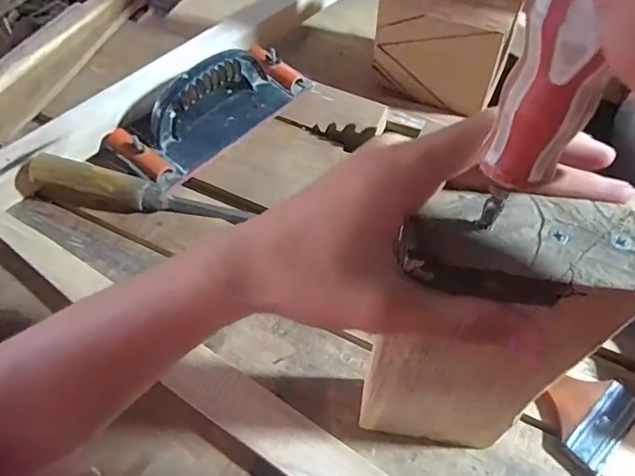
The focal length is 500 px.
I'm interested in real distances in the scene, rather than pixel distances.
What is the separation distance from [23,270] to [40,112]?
0.660ft

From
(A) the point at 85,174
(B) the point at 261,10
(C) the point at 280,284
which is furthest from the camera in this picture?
(B) the point at 261,10

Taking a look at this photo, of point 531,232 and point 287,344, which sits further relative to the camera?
point 287,344

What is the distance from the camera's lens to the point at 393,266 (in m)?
0.20

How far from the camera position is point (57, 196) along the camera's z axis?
1.674ft

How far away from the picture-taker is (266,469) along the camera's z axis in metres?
0.37

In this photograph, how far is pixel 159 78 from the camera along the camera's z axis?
557 mm

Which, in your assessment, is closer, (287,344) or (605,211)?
(605,211)

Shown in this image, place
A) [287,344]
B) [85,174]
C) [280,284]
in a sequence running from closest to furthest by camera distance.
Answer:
1. [280,284]
2. [287,344]
3. [85,174]

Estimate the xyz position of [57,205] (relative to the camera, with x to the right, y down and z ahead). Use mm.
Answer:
(-265, -34, 510)

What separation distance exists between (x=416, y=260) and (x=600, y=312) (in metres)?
0.08

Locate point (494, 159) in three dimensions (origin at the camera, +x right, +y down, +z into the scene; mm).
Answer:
(57, -25, 159)

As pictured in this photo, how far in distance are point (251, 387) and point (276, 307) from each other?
192mm

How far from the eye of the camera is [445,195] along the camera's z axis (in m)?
0.20

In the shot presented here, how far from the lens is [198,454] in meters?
0.37

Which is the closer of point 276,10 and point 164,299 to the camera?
point 164,299

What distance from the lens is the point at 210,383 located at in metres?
0.37

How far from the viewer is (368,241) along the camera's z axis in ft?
0.64

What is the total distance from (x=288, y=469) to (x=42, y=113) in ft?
1.53

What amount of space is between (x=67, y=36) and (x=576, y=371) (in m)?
0.65

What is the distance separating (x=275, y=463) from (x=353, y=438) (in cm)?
6.4

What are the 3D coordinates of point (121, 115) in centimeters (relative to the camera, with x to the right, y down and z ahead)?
(-21.0, -13.1, 53.4)

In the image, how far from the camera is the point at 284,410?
1.219 feet
